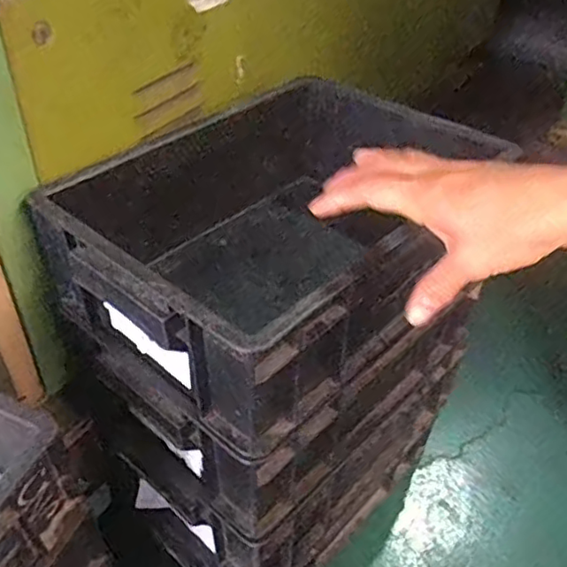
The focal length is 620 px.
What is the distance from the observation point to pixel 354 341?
18.33 inches

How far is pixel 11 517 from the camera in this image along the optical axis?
0.40 metres

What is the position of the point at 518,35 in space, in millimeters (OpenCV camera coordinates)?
(495, -521, 1320)

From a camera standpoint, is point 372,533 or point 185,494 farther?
point 372,533

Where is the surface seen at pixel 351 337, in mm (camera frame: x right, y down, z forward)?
(50, 40, 460)

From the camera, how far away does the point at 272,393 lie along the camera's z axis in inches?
16.16

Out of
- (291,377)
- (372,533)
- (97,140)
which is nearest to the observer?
(291,377)

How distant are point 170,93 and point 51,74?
0.14 meters

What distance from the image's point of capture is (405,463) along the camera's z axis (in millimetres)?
791

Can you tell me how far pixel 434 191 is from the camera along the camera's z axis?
1.126ft

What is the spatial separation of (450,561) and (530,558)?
0.332 ft

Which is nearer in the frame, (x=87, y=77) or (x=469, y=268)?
(x=469, y=268)

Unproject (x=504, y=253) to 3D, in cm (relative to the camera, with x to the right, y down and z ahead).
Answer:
(11.9, -1.6, 33.7)

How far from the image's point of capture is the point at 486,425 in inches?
34.32

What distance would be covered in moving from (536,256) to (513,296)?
63.5 cm

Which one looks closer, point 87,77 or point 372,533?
point 87,77

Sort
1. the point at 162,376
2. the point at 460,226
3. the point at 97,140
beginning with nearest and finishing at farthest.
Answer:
1. the point at 460,226
2. the point at 162,376
3. the point at 97,140

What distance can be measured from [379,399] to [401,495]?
25.4 centimetres

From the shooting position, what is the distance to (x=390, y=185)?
1.179 feet

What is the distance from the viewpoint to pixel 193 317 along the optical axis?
0.37m

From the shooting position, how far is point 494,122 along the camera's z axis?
1439 mm

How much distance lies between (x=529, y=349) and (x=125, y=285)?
0.70 meters

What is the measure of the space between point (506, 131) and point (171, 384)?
1.21 m
